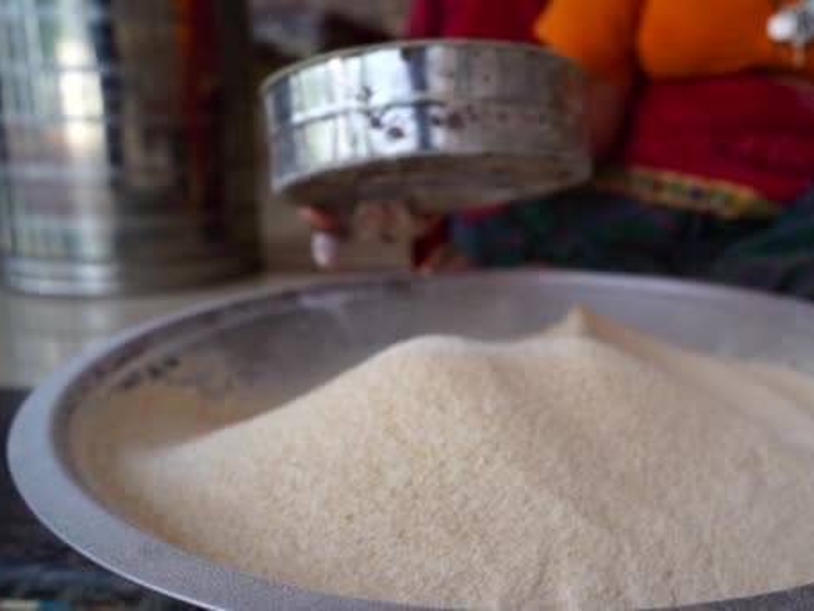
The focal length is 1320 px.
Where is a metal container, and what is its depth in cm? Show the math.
Location: (427, 124)
Opposite edges: (270, 131), (581, 120)
Span in the image = √((581 - 270)² + (131 - 120)²) = 311 px
Real span ≈ 20.5 cm
Depth = focal length · real span / span in the image = 1320 · 20.5 / 311 = 87.0 cm
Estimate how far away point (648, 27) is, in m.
1.207
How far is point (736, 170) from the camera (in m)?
1.217
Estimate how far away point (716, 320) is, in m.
1.066
